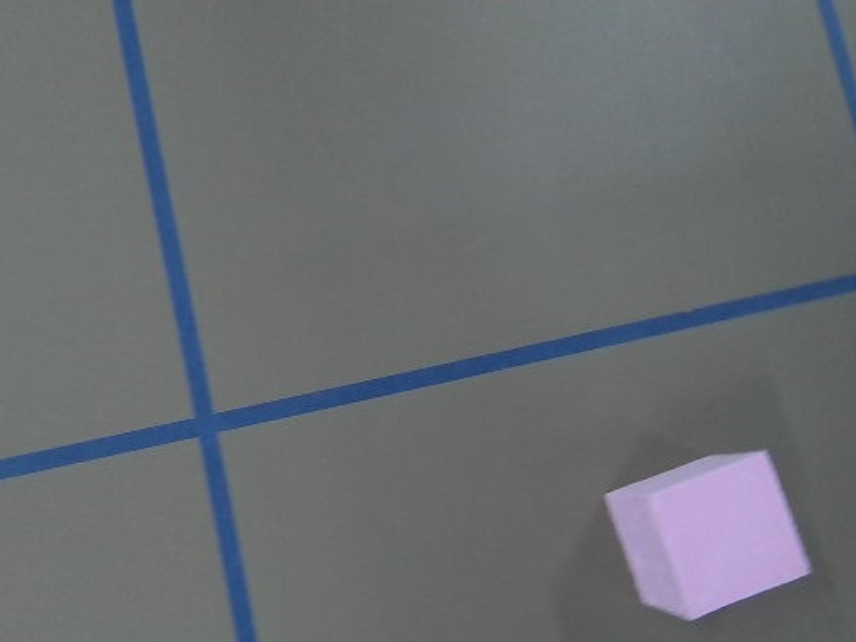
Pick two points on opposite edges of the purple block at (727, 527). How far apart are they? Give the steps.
Actual span ~ 8.0 cm
Opposite edges: (629, 563), (787, 506)
Span in pixels = sqrt((787 - 629)**2 + (563 - 506)**2) = 168 px
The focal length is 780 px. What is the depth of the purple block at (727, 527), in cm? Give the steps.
Depth = focal length * actual span / span in pixels = 780 * 8.0 / 168 = 37.1 cm
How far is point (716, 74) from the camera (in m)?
0.438
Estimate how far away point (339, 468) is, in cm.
40.5
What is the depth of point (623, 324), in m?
0.422
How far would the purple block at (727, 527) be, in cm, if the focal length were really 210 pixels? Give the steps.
Depth = focal length * actual span / span in pixels = 210 * 8.0 / 168 = 10.0 cm
